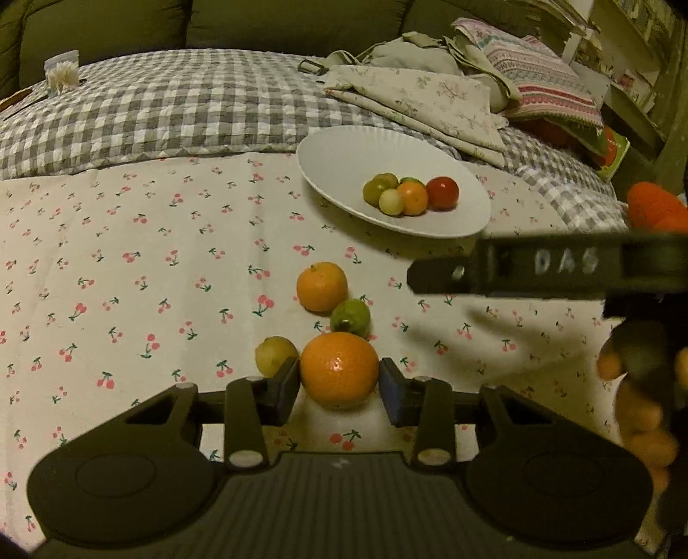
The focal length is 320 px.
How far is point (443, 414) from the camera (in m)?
0.08
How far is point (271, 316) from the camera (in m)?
0.22
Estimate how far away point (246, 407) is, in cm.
8.3
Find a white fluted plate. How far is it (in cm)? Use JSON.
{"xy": [336, 168], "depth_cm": 32.9}
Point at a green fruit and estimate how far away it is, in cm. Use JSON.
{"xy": [351, 317], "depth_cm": 20.5}
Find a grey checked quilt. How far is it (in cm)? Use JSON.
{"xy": [151, 108], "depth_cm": 29.6}
